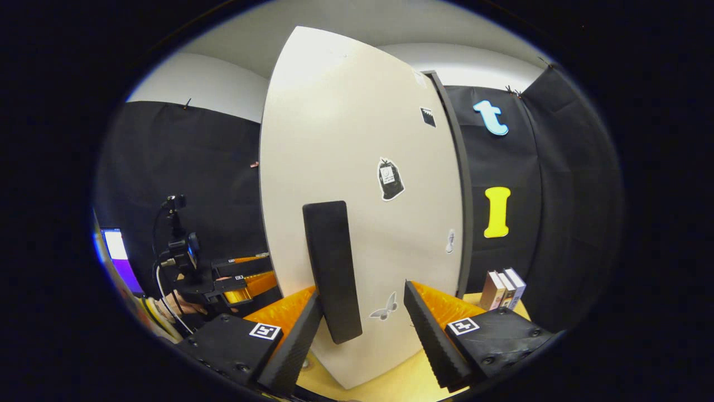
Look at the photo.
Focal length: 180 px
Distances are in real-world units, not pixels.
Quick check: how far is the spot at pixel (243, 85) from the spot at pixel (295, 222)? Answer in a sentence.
As the crow flies, the spot at pixel (243, 85) to the spot at pixel (295, 222) is 1.849 metres.
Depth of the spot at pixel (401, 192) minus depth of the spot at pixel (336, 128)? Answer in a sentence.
With the spot at pixel (336, 128) set to zero depth, the spot at pixel (401, 192) sits at 0.048 metres.
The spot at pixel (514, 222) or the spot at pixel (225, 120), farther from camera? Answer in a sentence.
Between the spot at pixel (514, 222) and the spot at pixel (225, 120), the more distant from the lens is the spot at pixel (225, 120).
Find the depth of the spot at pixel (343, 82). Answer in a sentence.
The distance from the camera to the spot at pixel (343, 82) is 0.156 metres.
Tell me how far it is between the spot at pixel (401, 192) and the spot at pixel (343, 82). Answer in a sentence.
The distance of the spot at pixel (401, 192) from the spot at pixel (343, 82) is about 0.150 metres.
